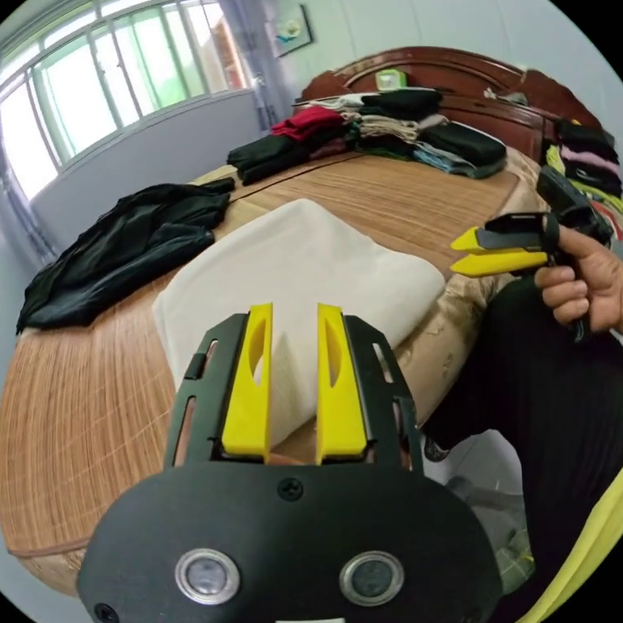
Query: distance camera pixel column 248, row 447
Result: 5.9 cm.
Query: Depth of pixel column 434, row 251 from the viewer?
Result: 38.9 cm.
Query: I need the actual distance from pixel column 100, row 434 to pixel column 220, row 396, not the on-screen one.
Result: 38.4 cm.
Query: Tell me whether pixel column 100, row 434 is closer to the camera than pixel column 443, row 470.
Result: Yes.
